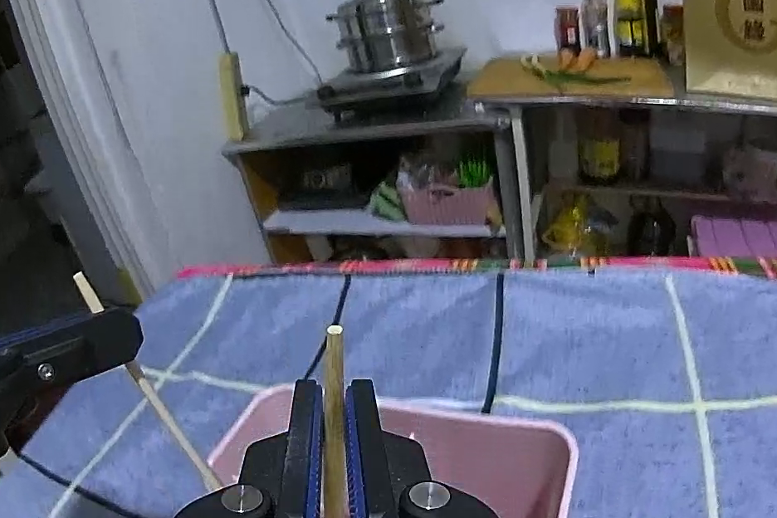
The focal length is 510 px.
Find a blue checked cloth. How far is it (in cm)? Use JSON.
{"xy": [735, 455], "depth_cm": 24.6}
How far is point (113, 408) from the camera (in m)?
0.472
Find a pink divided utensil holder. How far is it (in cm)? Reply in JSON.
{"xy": [439, 203], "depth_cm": 116.2}
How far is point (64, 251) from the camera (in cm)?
283.2
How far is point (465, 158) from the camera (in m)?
1.116
